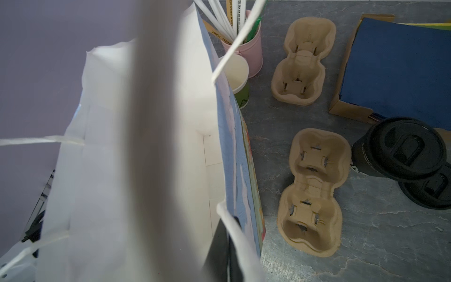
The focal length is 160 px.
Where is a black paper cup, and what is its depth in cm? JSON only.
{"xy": [400, 151], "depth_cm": 22.2}
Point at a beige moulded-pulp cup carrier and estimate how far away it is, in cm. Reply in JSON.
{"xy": [309, 215], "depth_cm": 32.9}
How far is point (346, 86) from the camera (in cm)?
31.8
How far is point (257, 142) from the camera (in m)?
0.395
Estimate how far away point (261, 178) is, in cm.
37.2
